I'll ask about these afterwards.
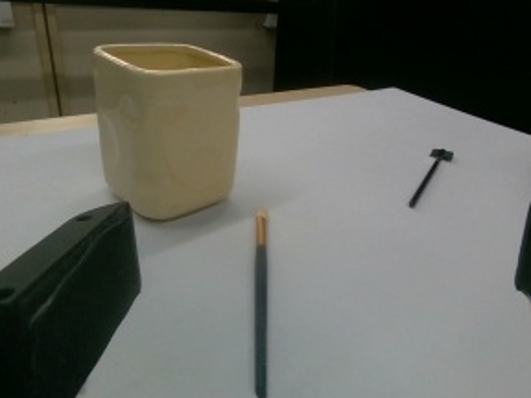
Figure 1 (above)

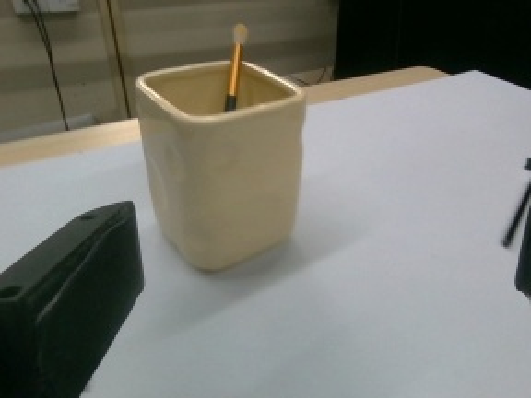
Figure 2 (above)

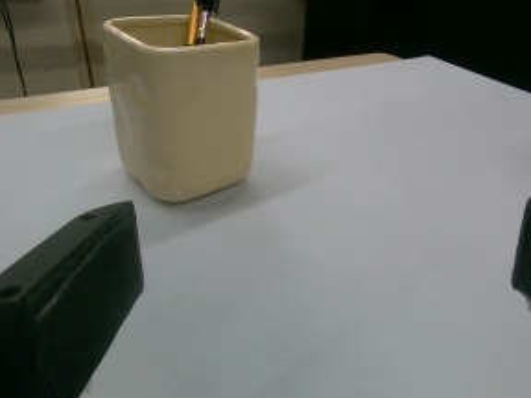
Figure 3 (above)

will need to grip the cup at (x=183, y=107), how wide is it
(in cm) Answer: 9.5 centimeters
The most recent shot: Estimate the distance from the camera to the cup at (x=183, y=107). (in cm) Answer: 24.1 centimeters
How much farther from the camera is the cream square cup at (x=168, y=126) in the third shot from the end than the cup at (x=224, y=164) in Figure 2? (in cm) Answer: 4.1 centimeters
